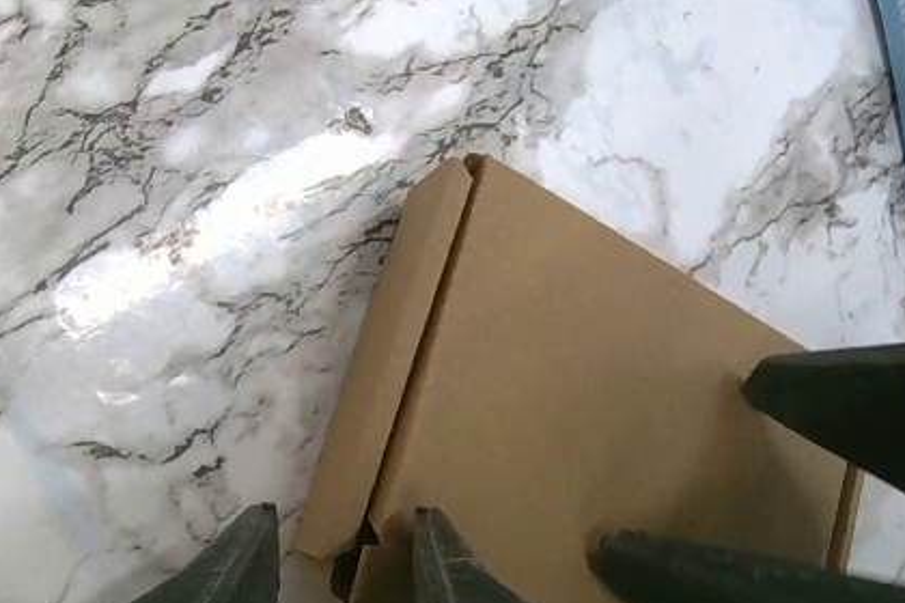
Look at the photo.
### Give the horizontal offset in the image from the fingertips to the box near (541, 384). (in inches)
Approximately 1.5 inches to the right.

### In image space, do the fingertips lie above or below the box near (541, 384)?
In the picture, the fingertips are below the box near (541, 384).

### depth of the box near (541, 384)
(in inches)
6.6 inches from the camera.

